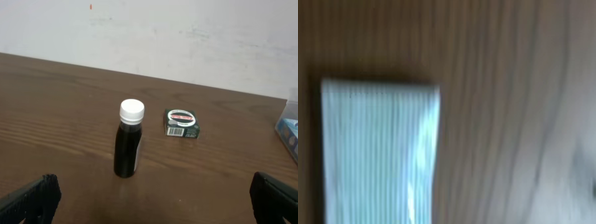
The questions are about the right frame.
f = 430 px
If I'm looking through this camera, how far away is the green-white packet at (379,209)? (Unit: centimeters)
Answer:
It's roughly 18.6 centimeters from the lens.
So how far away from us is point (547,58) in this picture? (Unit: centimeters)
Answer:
Point (547,58) sits about 21.3 centimeters away.
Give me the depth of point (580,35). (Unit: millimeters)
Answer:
Close to 213 millimeters.
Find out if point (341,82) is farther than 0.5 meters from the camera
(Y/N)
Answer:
N
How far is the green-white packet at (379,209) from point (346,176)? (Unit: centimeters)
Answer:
approx 2.0 centimeters
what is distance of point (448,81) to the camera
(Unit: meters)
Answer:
0.211 meters.
